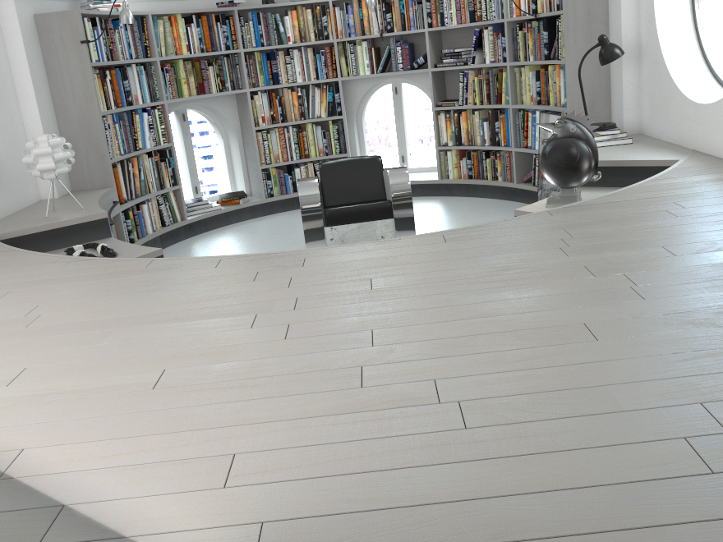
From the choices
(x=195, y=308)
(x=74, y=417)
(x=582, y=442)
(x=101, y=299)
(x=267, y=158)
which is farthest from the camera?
(x=267, y=158)

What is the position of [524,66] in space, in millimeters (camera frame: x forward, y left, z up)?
(6488, -1478, 1849)

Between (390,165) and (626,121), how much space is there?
26002 millimetres

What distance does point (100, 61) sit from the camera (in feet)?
19.1

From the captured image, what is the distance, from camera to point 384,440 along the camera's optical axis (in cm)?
164

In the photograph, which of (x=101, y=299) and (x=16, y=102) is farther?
(x=16, y=102)

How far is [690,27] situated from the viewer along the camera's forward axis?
4.89 m

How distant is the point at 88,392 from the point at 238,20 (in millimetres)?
5554

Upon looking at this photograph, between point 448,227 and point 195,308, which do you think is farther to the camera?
point 448,227

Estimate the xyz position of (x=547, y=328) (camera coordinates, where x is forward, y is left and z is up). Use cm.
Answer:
(213, -54, -17)

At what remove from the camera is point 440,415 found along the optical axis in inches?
67.8

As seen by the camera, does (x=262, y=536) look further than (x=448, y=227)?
No

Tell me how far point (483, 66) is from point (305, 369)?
5.24 metres

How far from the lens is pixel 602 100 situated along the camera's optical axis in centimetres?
563

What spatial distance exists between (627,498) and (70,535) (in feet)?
3.48

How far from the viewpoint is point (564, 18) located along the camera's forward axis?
5.44 metres

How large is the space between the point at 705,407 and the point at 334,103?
21.2 ft

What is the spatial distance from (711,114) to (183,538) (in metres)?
4.02

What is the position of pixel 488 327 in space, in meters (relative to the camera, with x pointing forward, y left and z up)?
(2.19, -0.38, -0.17)

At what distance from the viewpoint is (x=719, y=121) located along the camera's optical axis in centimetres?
418

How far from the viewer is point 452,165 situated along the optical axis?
7.28m

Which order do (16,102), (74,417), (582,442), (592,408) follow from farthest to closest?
(16,102) → (74,417) → (592,408) → (582,442)

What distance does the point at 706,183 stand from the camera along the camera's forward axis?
3.64m
